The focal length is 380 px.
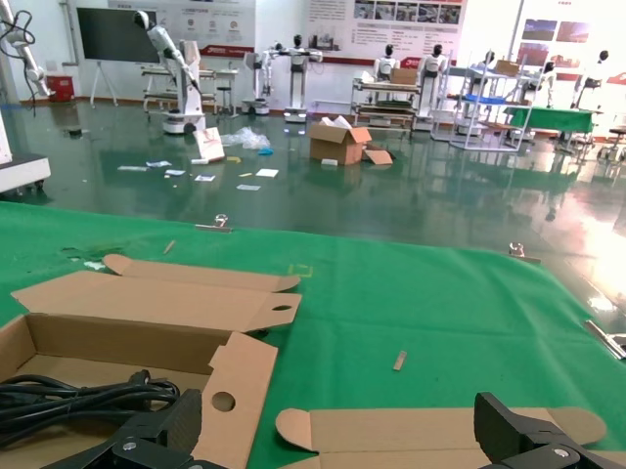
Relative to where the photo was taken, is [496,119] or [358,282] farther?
[496,119]

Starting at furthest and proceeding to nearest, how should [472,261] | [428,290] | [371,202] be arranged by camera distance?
1. [371,202]
2. [472,261]
3. [428,290]

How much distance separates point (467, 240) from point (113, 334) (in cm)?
262.8

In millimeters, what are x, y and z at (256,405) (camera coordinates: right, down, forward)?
(-50, 144, 325)

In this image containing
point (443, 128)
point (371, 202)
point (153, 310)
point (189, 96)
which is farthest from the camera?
point (443, 128)

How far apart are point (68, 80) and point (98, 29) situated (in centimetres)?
93.7

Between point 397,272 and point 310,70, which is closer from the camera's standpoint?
point 397,272

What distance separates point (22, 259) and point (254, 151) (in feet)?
13.37

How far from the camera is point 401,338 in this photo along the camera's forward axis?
511mm

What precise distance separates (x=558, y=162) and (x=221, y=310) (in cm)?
540.3

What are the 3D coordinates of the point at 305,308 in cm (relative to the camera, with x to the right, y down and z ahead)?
(-1.4, 10.4, 55.7)

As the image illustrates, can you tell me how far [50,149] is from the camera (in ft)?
13.13

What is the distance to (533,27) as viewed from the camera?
5148mm

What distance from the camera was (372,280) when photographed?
638 millimetres

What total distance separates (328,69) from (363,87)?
2.647 ft

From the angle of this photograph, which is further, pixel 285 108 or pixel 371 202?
pixel 285 108

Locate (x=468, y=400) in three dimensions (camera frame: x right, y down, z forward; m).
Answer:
(0.170, 0.182, 0.424)

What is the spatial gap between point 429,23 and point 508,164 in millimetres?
2556

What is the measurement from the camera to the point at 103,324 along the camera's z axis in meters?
0.41

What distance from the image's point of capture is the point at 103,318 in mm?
410

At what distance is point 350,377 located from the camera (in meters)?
0.44

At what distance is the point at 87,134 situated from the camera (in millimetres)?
4674

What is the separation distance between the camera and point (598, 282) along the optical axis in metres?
2.16
